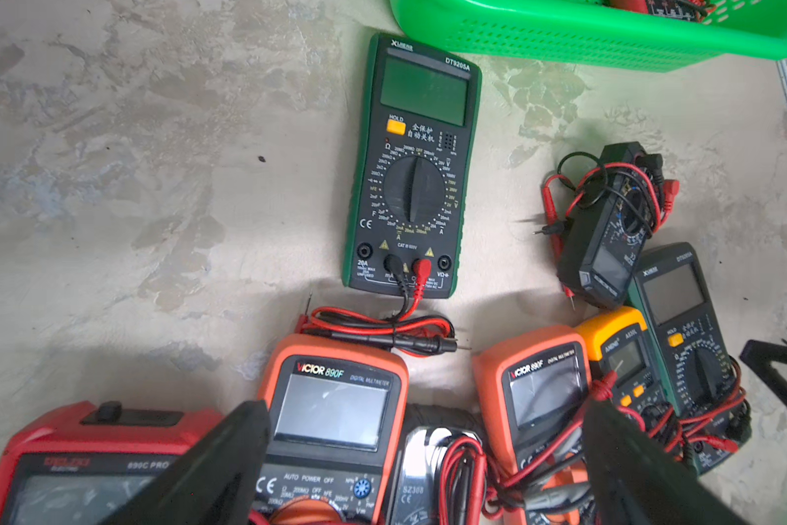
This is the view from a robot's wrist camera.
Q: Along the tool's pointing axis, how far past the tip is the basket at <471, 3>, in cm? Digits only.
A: 13.8
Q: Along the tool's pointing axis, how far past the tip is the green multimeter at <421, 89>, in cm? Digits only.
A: 18.8
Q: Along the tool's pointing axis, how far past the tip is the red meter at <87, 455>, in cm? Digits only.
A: 2.4
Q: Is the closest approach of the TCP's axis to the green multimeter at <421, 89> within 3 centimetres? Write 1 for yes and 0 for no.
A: 0
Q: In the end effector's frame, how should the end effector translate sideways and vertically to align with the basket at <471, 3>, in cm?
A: right: 2.1, then up: 10.8
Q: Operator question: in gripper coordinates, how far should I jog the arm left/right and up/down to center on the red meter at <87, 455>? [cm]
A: left: 14.8, then down: 5.8
